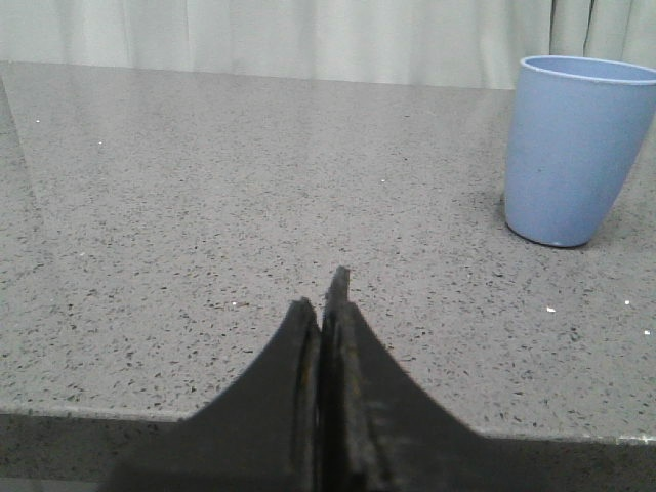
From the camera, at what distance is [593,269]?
0.981 feet

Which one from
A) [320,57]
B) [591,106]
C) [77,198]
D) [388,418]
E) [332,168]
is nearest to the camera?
[388,418]

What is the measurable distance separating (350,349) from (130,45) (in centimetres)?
77.3

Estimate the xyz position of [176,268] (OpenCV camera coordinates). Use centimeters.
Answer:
(-8.4, 2.5, 27.7)

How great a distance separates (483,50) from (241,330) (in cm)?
65.0

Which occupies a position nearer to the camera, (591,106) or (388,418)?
(388,418)

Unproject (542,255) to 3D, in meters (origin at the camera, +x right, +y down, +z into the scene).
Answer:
(0.132, 0.020, 0.311)

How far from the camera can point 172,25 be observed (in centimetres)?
72.6

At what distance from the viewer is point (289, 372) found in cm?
7.9

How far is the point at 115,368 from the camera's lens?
0.208 m

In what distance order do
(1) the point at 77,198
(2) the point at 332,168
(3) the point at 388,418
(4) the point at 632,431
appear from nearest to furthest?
(3) the point at 388,418
(4) the point at 632,431
(1) the point at 77,198
(2) the point at 332,168

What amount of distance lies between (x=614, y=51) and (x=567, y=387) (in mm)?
690

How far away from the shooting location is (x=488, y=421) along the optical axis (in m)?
0.192

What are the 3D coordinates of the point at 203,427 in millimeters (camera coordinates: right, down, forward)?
(-15, 25, 62)

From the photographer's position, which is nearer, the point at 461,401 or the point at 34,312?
the point at 461,401

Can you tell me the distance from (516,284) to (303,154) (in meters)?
0.238

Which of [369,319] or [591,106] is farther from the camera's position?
[591,106]

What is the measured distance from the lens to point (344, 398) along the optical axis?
77mm

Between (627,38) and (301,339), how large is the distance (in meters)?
0.825

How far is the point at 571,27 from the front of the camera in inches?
28.18

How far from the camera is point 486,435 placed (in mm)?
187

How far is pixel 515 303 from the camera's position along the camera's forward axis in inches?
10.33

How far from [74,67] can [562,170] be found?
2.340ft
